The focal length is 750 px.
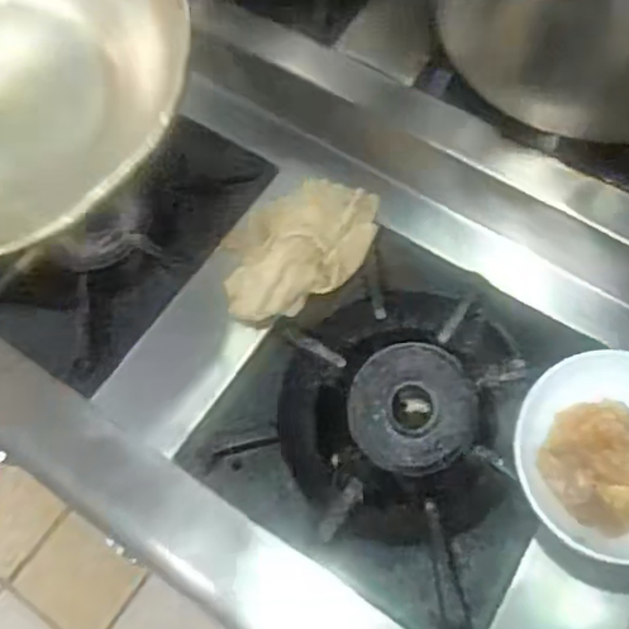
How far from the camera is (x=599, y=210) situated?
26.51 inches

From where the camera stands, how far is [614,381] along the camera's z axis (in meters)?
0.66

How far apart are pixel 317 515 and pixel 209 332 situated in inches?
8.21

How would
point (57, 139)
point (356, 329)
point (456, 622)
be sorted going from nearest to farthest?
point (57, 139), point (456, 622), point (356, 329)

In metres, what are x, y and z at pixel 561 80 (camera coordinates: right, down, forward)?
(0.227, -0.215, 0.641)

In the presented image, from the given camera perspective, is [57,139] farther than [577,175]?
No

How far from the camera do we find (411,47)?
72.0 centimetres

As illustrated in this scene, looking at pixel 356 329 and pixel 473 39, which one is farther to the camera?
pixel 356 329

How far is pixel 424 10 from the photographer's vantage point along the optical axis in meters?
0.70

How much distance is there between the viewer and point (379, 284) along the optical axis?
2.419 ft

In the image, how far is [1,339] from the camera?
0.75 meters

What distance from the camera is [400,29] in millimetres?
724

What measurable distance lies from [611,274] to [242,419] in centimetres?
38.1

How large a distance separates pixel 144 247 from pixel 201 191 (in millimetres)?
84

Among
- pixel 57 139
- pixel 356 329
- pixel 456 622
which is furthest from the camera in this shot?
pixel 356 329

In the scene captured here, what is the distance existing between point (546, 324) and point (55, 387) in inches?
18.59

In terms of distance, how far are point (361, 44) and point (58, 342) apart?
421mm

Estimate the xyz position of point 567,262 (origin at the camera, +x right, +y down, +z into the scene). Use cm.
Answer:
(25.9, -5.3, 73.5)

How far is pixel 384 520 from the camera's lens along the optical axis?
66.9cm

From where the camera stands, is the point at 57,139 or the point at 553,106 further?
the point at 553,106

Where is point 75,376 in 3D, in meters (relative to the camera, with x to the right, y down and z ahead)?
(-0.222, 0.053, 0.757)

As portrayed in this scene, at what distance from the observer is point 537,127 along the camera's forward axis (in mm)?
678

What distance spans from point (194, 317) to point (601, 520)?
42.2 cm
